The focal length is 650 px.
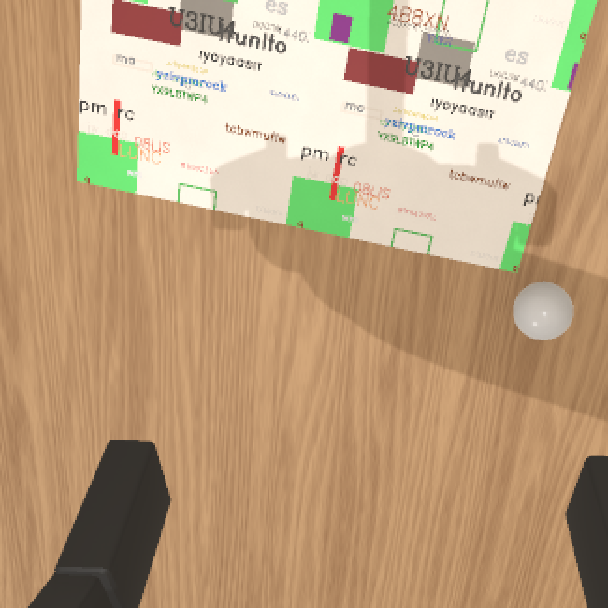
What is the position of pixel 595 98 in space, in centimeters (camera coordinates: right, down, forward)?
(12.3, -8.6, 26.2)

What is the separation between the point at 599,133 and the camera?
267mm

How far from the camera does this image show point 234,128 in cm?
29.3

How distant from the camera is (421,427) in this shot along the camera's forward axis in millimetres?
332

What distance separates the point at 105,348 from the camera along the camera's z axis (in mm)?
346

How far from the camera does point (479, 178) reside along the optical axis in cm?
28.2

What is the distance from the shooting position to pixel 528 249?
29.0cm

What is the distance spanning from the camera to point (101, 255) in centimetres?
32.7

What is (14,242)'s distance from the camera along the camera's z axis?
1.091 ft

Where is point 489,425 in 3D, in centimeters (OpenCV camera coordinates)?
(9.5, 6.2, 32.6)
